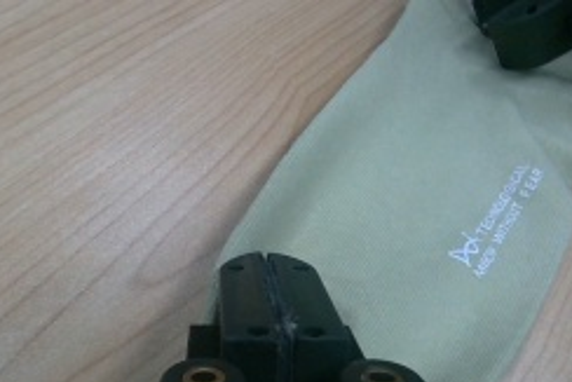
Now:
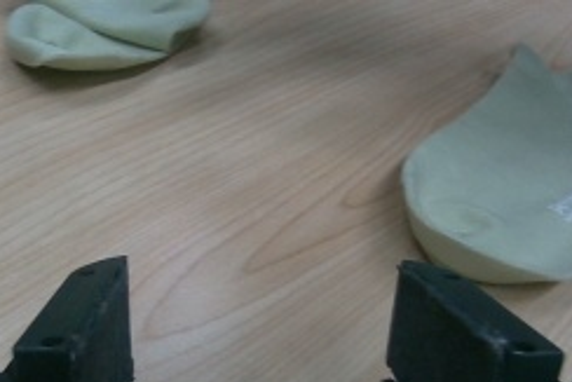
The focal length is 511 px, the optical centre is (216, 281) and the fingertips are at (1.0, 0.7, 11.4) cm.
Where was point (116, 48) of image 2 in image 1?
out of view
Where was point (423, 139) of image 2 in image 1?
[282, 144]
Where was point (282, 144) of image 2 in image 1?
[52, 164]
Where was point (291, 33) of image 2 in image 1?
out of view
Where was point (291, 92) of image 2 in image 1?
[82, 60]
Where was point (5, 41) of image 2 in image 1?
out of view
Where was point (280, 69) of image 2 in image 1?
[69, 16]
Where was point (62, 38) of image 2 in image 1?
out of view
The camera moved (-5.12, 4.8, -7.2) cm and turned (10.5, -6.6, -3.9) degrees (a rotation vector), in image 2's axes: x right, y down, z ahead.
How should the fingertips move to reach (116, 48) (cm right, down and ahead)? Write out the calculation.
In image 1: out of view, so can't triangulate
Estimated depth ≈ 22.1 cm
Right of the camera = (x - centre x) · depth / focal length = (116 - 216) · 22.1 / 511 = -4.3 cm
Down from the camera = (y - centre y) · depth / focal length = (48 - 281) · 22.1 / 511 = -10.1 cm
From the fingertips = (right, down, depth) - fingertips = (-4.3, -10.1, 22.1) - (1.0, 0.7, 11.4) = (-5.3, -10.8, 10.7) cm
Between the fingers? no
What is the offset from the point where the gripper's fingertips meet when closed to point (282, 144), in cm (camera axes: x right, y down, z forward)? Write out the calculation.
In image 1: (52, 164)
Lens distortion: small
With the camera's turn undone = (52, 164) rotated by (-10.5, 6.6, 3.9) degrees = (123, 253)
Disparity in x = 123 - 282 = -159 px
Pixels from centre = 123 - 216 = -93 px
Depth = (focal length · move right - pixels from centre · move ahead) / disparity = (511 · (-5.12) - (-93) · (-7.2)) / (-159) = (-2616.32 - 669.6) / (-159) = -3285.92 / (-159) = 20.7 cm
Right of the camera = (x - centre x) · depth / focal length = (282 - 216) · 20.7 / 511 = 2.7 cm
Down from the camera = (y - centre y) · depth / focal length = (144 - 281) · 20.7 / 511 = -5.5 cm
From the fingertips = (right, down, depth) - fingertips = (2.7, -5.5, 20.7) - (1.0, 0.7, 11.4) = (1.7, -6.2, 9.3) cm
Between the fingers? no
